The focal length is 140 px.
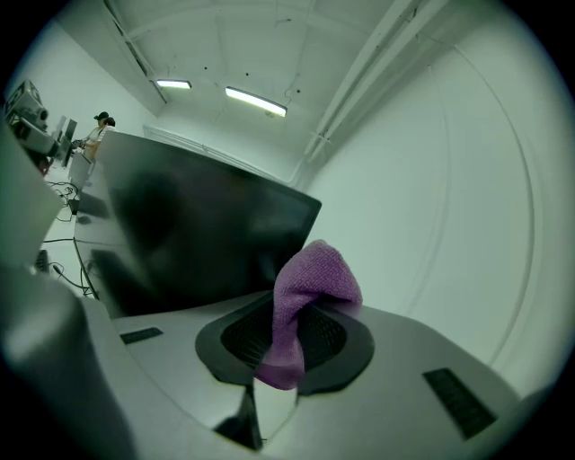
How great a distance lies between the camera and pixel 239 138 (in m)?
3.16

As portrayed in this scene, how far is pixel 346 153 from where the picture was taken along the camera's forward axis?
5.669 ft

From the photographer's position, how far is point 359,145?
1.35 m

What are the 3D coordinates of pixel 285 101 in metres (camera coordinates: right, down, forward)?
(-0.042, -2.461, 2.120)

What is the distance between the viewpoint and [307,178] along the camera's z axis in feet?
11.30

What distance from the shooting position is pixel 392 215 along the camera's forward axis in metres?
0.60

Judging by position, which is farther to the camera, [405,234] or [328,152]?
[328,152]

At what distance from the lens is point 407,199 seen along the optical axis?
52.4cm

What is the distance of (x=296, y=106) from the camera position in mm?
2169

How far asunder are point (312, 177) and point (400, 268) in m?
3.33

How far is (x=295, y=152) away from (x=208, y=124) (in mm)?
2611

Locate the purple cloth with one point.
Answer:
(314, 269)

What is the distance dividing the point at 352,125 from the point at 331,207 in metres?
1.74

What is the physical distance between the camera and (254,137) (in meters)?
3.19

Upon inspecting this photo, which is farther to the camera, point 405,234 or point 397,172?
point 397,172

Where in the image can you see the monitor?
[198, 234]

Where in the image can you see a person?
(95,137)

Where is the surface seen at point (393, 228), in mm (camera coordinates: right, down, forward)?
(515, 15, 558)

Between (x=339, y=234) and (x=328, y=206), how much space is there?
1.983ft

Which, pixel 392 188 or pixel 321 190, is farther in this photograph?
pixel 321 190
